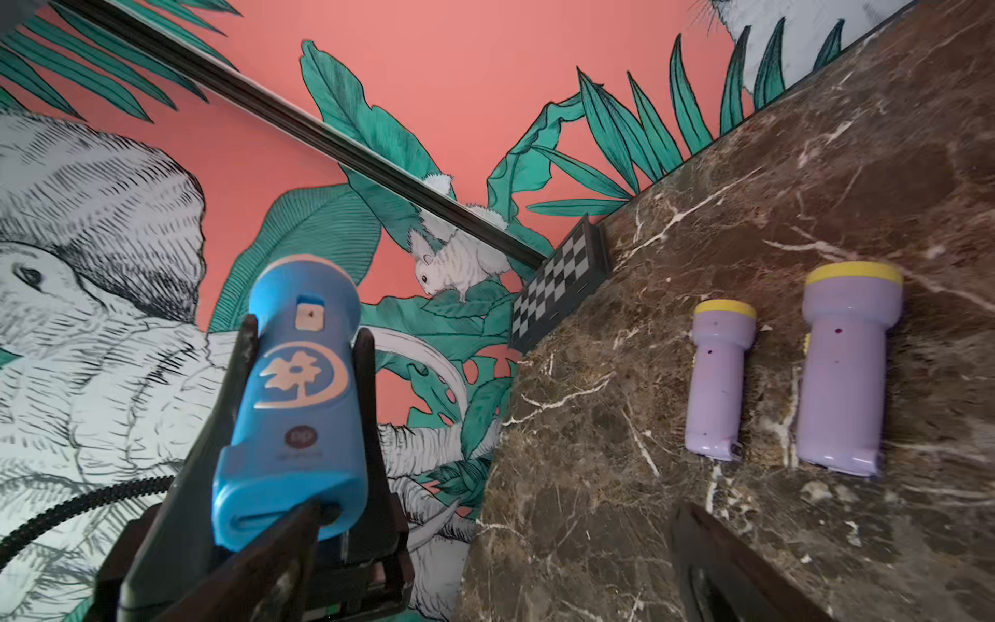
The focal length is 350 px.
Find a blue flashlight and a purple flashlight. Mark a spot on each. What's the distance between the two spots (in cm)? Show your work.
Blue flashlight: pixel (295, 454), depth ~ 9.1 cm
Purple flashlight: pixel (851, 307), depth ~ 21.4 cm
Offset across the image ~ 27.5 cm
Depth offset = 21.4 - 9.1 = 12.3 cm
Total distance = sqrt(offset across the image**2 + depth offset**2) = sqrt(27.5**2 + 12.3**2) = 30.1 cm
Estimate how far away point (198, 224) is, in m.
0.57
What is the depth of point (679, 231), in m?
0.41
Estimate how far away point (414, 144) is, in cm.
65.2
